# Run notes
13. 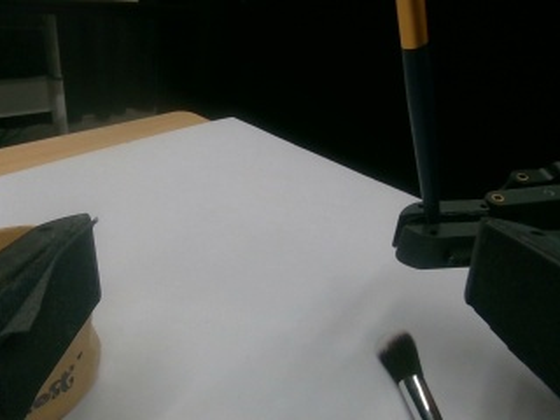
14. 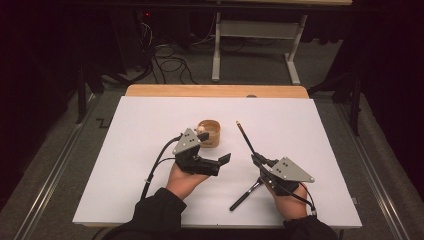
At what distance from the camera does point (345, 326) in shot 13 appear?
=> 10.9 inches
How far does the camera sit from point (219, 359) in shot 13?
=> 9.0 inches
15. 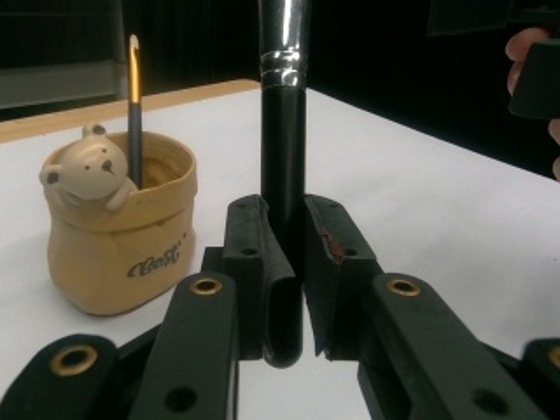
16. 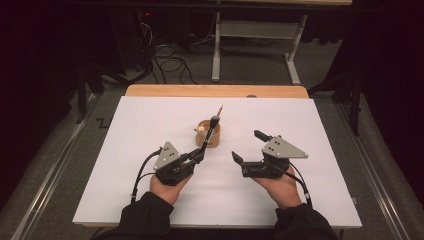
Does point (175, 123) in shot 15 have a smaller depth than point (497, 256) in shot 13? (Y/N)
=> N
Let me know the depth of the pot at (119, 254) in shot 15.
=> 7.1 inches
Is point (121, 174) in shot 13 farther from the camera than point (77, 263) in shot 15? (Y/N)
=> Y
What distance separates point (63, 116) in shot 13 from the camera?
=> 62.5 inches
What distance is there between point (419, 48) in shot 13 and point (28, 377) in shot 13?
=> 5.0 inches
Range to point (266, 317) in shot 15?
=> 3.2 inches
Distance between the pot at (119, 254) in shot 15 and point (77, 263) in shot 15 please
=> 0.9 inches
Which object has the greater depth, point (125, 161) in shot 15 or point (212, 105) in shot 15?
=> Point (212, 105) in shot 15
